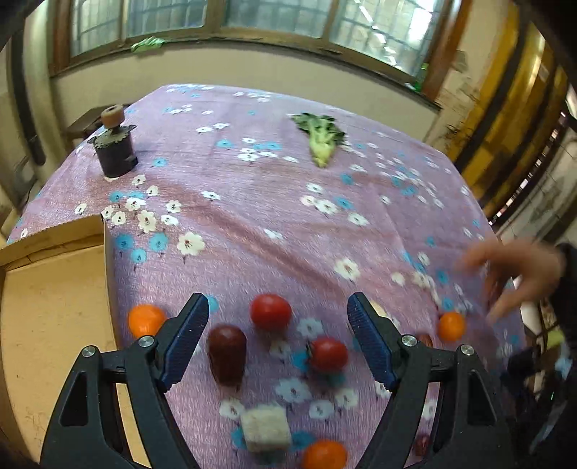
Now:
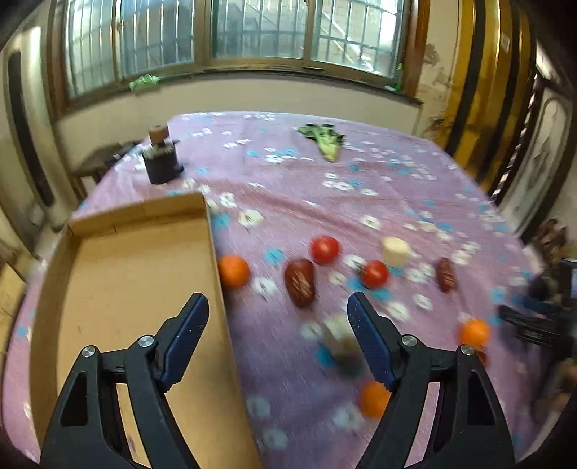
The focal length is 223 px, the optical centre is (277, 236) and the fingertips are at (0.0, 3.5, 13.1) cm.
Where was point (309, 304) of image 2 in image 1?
[236, 382]
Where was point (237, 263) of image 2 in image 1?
[155, 312]
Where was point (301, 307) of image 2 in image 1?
[225, 384]
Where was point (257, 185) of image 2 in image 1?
[211, 197]
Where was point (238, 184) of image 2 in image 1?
[189, 192]
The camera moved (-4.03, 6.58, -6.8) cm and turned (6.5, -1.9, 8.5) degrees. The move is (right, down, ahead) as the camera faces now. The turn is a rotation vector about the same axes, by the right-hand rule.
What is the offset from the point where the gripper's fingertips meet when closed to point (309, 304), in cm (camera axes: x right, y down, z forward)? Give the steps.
In image 1: (236, 382)
Lens distortion: too large to triangulate
Estimated depth ≈ 19.2 cm
Right of the camera ≈ 2.9 cm
Down from the camera ≈ 6.1 cm
Offset = (right, down, depth) − fingertips = (2.9, 6.1, 19.2) − (0.0, 3.5, 13.1) = (2.9, 2.6, 6.1) cm
Would the fingertips close on that exact spot? no
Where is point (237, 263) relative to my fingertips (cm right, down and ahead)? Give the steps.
In image 1: (155, 312)
Lens distortion: too large to triangulate
Estimated depth ≈ 20.2 cm
Right of the camera = (x − centre x) × depth ÷ focal length = (237 − 277) × 20.2 ÷ 223 = -3.6 cm
Down from the camera = (y − centre y) × depth ÷ focal length = (263 − 236) × 20.2 ÷ 223 = 2.4 cm
Offset = (right, down, depth) − fingertips = (-3.6, 2.4, 20.2) − (0.0, 3.5, 13.1) = (-3.6, -1.1, 7.1) cm
Would the fingertips close on that exact spot? no
